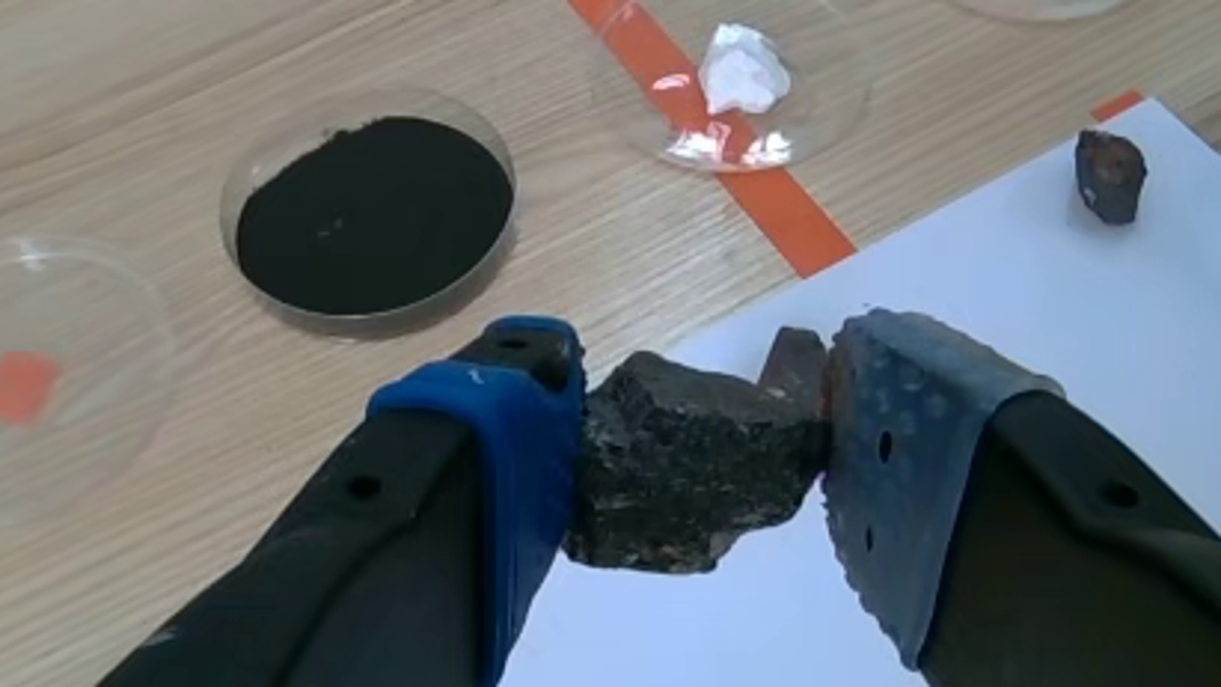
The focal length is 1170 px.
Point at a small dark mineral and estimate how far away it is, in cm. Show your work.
Pixel: (1109, 165)
Edges: (1111, 135), (1111, 224)
Apparent span = 224 - 135 = 89 px
True span ≈ 2.6 cm
Depth = focal length · true span / apparent span = 1170 · 2.6 / 89 = 34.2 cm
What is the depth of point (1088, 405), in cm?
31.5
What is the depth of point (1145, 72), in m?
0.38
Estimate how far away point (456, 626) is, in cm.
11.4
